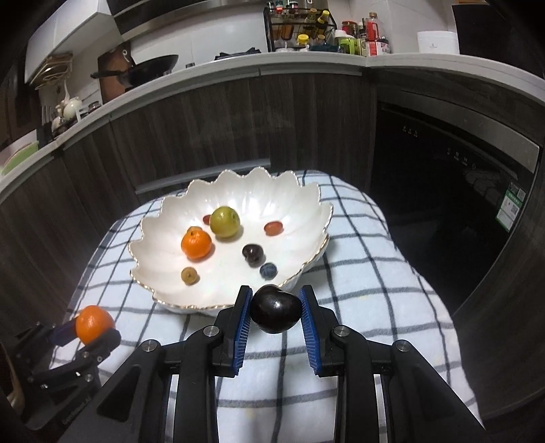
**Question:** please estimate depth for the dark plum located at (276,308)
Tell me briefly.
**Answer:** Depth: 10.1 centimetres.

**Question:** the surface at (347,250) or the surface at (446,197) nearer to camera
Tell me briefly.
**Answer:** the surface at (347,250)

**Question:** Does the surface at (109,233) fall at a range of less than 70 centimetres from the camera?
**Answer:** Yep

**Question:** If I'm looking through this camera, how far away is the surface at (427,152)? Tell me briefly.
**Answer:** I'd estimate 40.8 centimetres.

**Question:** How far into the scene is the surface at (396,228), counting from the camera? Tell me briefly.
**Answer:** The depth is 66.4 centimetres.

**Question:** Where along the depth axis is the surface at (270,156), counting from the camera? Tell me briefly.
**Answer:** The camera is 72.8 centimetres from the surface at (270,156).

**Question:** How much distance separates the camera from the surface at (159,152)? Tell me briefly.
**Answer:** Approximately 65.6 centimetres.

**Question:** Between the dark plum located at (276,308) and the surface at (159,152), what's the distance? Tell me briefly.
**Answer:** Estimated: 78.4 centimetres.

